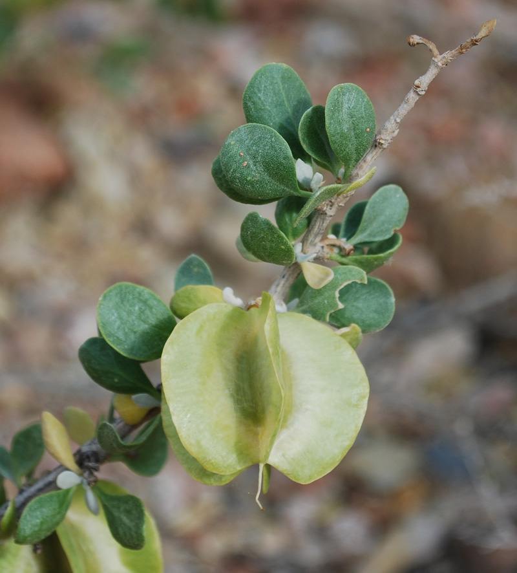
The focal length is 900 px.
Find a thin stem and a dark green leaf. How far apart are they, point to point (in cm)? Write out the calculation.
Thin stem: pixel (376, 150), depth ≈ 12.1 cm
Dark green leaf: pixel (278, 102), depth ≈ 12.8 cm
Difference in the image plane ≈ 1.5 cm
Depth difference = 12.8 − 12.1 = 0.7 cm
Total distance = √(difference in the image plane² + depth difference²) = √(1.5² + 0.7²) = 1.7 cm
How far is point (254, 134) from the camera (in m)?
0.12
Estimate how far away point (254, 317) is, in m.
0.12
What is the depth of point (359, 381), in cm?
11.5
